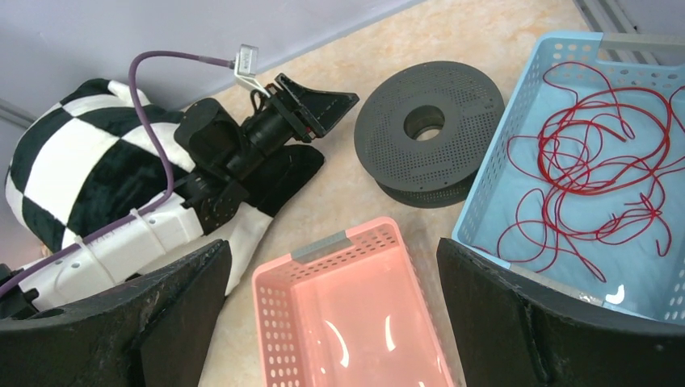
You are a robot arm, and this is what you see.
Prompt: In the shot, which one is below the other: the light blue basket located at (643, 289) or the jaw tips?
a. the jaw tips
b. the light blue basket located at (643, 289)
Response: b.

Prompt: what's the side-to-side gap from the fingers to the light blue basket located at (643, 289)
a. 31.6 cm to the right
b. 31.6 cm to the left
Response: a.

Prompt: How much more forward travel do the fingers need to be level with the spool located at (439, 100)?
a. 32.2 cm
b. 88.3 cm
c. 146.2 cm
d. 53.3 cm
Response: a.

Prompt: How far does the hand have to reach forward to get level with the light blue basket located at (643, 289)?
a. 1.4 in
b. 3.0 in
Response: b.

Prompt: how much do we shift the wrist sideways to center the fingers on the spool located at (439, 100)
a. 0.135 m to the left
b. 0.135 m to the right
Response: b.

